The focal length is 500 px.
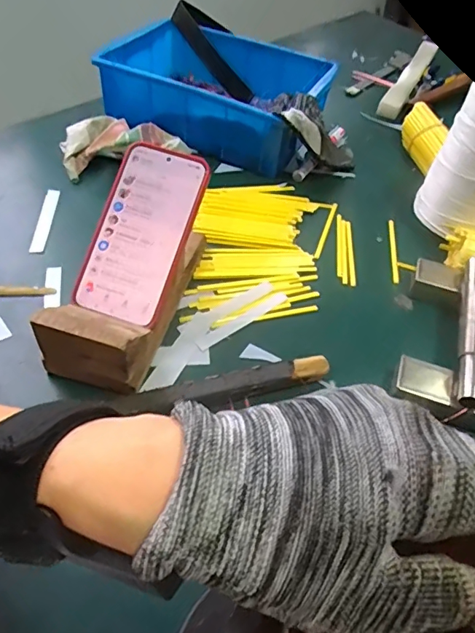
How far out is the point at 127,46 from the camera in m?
0.709

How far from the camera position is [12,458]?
0.151 metres

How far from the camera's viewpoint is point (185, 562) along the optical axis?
0.144 metres

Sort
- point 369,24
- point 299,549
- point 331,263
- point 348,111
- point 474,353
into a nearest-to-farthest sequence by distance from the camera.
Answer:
point 299,549 → point 474,353 → point 331,263 → point 348,111 → point 369,24

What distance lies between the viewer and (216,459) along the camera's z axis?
0.147m

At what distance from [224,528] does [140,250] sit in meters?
0.339

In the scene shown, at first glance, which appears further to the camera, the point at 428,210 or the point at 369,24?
the point at 369,24

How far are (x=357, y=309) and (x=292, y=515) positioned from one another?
39.2 cm

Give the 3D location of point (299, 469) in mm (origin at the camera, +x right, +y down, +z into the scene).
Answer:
(18, 45, 146)

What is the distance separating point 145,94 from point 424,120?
0.385 metres

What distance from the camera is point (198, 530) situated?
0.140 meters

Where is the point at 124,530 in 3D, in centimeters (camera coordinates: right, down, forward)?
(-3.3, 6.4, 14.8)

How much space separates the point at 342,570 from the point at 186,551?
0.144 feet

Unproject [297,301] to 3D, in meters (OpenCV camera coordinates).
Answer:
(0.061, -0.015, 0.505)

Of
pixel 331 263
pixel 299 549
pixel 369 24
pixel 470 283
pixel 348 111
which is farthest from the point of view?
pixel 369 24

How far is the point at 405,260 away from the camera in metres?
0.563

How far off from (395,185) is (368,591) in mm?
596

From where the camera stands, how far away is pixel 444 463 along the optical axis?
5.59 inches

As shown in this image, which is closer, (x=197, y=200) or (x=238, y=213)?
(x=197, y=200)

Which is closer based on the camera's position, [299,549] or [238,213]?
[299,549]

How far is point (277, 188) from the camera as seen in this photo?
63.7 centimetres

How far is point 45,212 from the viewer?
56.2 centimetres

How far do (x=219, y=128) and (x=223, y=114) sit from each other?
0.017m
